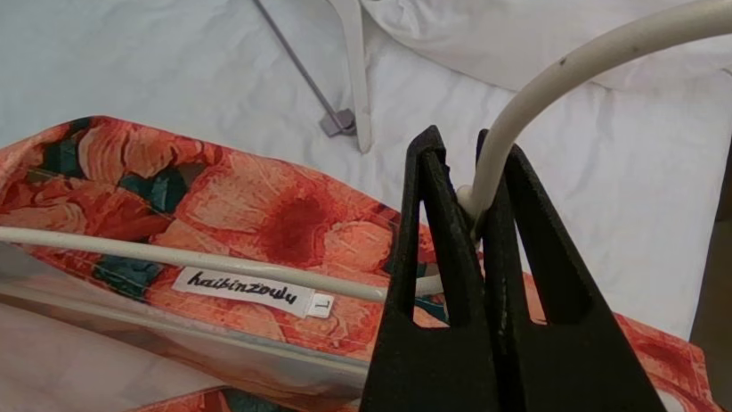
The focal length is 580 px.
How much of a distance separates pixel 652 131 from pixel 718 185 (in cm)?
14.0

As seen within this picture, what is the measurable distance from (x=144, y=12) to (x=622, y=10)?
28.78 inches

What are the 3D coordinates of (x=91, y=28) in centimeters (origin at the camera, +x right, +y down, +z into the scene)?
(-41.0, -26.7, 88.4)

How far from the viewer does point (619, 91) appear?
93.5 centimetres

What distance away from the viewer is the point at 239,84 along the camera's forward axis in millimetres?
877

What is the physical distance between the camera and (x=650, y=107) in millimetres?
927

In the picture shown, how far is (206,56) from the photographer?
89.1 cm

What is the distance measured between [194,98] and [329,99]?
19.6cm

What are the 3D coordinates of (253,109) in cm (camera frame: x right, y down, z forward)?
(-16.5, -14.4, 86.0)

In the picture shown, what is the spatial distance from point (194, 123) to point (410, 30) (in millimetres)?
353

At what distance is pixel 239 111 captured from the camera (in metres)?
0.856

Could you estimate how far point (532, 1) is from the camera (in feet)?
2.620

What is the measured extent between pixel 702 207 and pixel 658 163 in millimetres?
97

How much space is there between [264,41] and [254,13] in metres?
0.060

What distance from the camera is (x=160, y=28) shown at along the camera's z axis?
900 millimetres

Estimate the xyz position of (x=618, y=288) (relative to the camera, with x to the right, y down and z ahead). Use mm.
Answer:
(350, 114, 771)

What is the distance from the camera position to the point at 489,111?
88.5 cm

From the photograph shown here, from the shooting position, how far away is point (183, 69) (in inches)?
34.49
